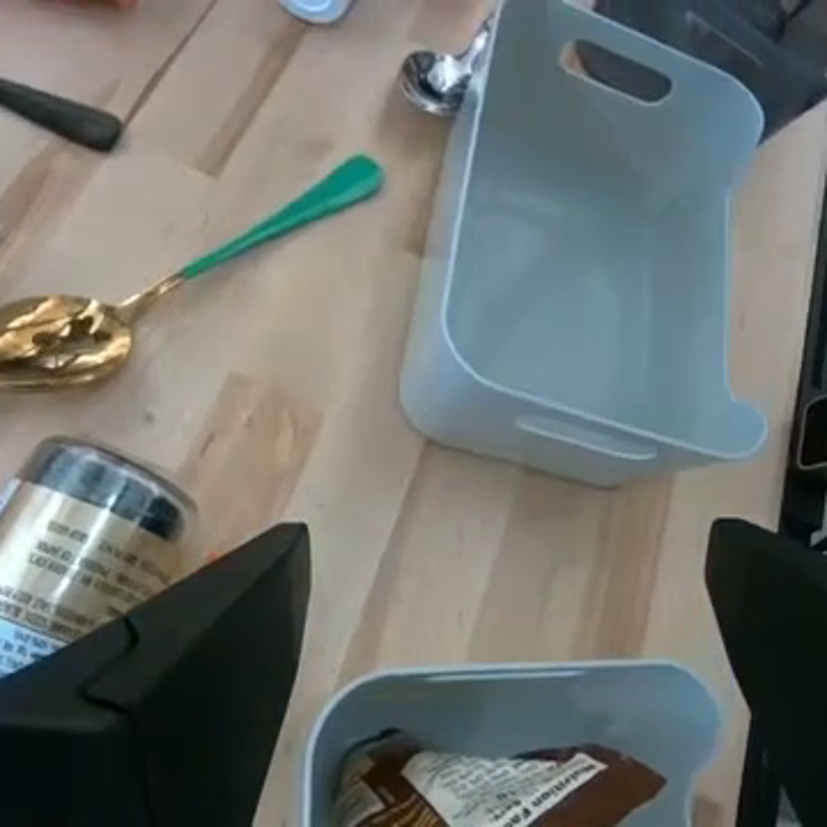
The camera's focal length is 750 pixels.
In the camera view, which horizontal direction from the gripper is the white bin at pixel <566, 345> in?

right

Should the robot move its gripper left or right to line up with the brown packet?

right

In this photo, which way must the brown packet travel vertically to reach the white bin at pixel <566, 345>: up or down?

up

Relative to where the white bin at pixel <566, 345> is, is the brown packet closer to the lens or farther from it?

closer

